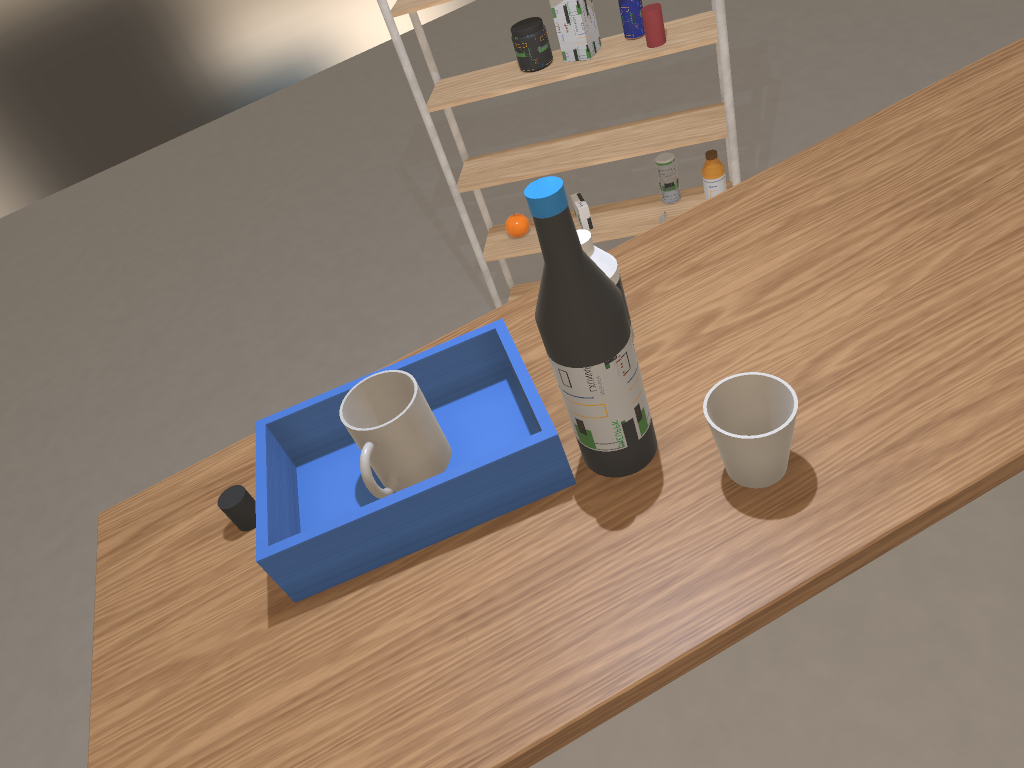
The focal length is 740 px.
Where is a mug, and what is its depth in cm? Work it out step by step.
Pixel: (398, 440)
Edge pixels: (357, 445), (432, 413)
Apparent size = √((432 - 357)² + (445 - 413)²) = 82 px
Real size ≈ 8.2 cm
Depth = focal length × real size / apparent size = 740 × 8.2 / 82 = 74.0 cm
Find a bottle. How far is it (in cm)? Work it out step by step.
Pixel: (589, 343)
Edge pixels: (542, 340), (626, 313)
Apparent size = √((626 - 542)² + (340 - 313)²) = 88 px
Real size ≈ 7.3 cm
Depth = focal length × real size / apparent size = 740 × 7.3 / 88 = 61.4 cm
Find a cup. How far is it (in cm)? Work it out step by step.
Pixel: (751, 416)
Edge pixels: (736, 482), (756, 372)
Apparent size = √((756 - 736)² + (482 - 372)²) = 112 px
Real size ≈ 10.0 cm
Depth = focal length × real size / apparent size = 740 × 10.0 / 112 = 66.1 cm
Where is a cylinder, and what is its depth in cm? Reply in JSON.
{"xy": [239, 507], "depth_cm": 79.3}
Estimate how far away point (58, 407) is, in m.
2.71
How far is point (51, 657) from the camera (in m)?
1.86
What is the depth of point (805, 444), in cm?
68.6
